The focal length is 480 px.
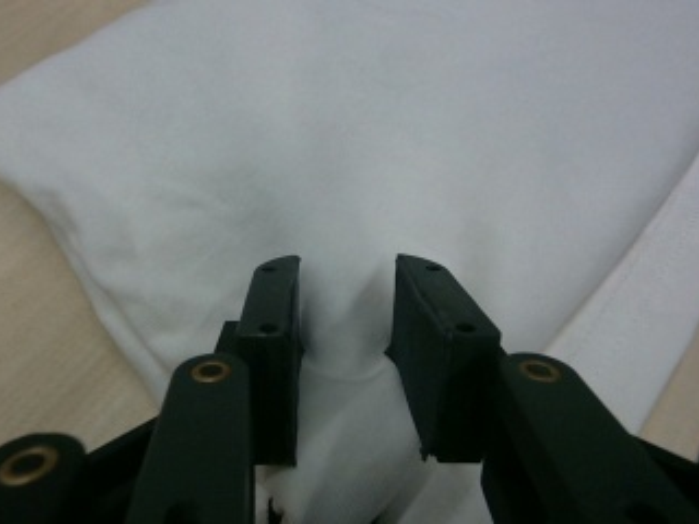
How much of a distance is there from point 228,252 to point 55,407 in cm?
5.3

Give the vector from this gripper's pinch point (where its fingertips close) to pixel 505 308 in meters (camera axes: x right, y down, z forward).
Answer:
(0.034, 0.003, -0.008)

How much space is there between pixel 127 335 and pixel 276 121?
0.255ft

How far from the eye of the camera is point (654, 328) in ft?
0.40

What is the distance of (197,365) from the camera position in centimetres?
6.8

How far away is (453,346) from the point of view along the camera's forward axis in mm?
74

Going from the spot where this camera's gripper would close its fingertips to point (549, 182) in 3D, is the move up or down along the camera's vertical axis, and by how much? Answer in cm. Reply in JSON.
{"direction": "up", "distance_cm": 2.9}

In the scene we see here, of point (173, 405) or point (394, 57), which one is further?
point (394, 57)

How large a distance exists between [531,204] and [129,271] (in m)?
0.10

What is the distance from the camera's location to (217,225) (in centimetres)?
11.6

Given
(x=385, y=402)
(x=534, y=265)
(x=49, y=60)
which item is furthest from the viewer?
(x=49, y=60)

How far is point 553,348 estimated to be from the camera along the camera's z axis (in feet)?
0.34

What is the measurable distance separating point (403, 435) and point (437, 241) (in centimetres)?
4.9

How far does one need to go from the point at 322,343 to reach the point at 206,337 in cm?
2.4

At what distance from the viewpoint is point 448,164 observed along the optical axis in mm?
137

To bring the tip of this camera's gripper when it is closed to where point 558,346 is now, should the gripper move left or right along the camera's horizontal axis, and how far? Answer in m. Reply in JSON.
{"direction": "right", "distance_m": 0.044}

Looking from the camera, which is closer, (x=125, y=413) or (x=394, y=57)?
(x=125, y=413)

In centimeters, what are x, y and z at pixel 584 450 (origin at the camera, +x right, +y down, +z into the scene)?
(2.7, 2.2, 5.7)

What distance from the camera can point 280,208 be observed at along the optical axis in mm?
123

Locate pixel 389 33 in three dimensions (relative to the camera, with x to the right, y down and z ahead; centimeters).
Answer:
(1.4, -8.1, 17.0)

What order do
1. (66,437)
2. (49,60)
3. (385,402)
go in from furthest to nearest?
(49,60)
(385,402)
(66,437)

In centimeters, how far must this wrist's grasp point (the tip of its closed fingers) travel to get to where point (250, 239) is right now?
2.8

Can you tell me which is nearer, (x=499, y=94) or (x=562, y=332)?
(x=562, y=332)

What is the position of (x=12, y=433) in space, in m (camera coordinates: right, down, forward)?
(-0.075, 0.038, 0.098)

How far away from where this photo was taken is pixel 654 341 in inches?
4.78

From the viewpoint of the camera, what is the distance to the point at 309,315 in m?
0.10

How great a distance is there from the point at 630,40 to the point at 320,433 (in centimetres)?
18.0
